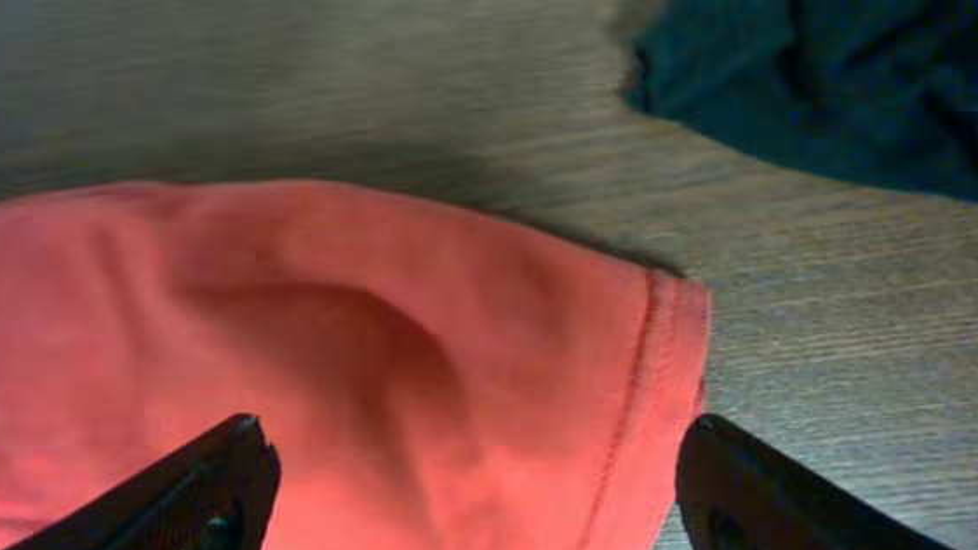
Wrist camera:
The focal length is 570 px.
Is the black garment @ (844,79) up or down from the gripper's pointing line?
Shift up.
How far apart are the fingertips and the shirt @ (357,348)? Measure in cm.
The shirt @ (357,348) is 6.5 cm away.
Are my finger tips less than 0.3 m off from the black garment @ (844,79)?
yes
